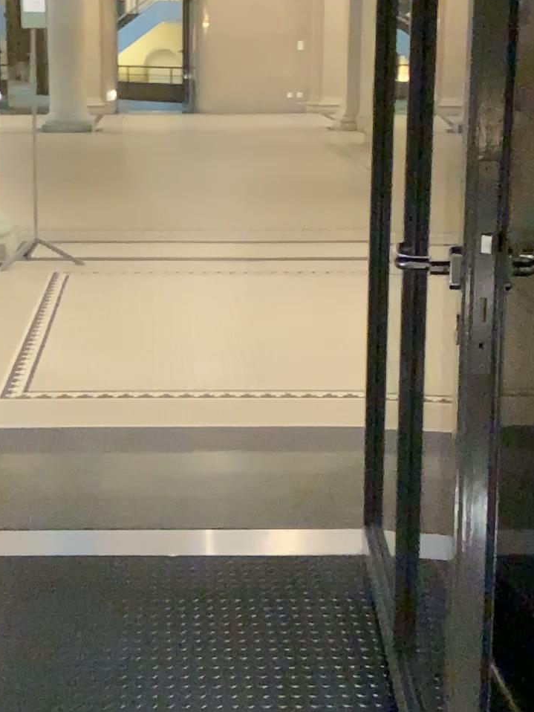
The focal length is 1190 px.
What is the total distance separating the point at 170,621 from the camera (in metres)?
2.94

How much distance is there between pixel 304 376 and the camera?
467 cm

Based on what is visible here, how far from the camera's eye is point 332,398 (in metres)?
4.47

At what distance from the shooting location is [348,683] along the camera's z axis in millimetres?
2726

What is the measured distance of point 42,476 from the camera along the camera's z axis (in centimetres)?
377

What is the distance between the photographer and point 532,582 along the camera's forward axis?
283cm

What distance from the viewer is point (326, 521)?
3498mm

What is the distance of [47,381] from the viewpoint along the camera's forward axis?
4.59 m

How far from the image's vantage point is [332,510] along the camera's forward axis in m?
3.57
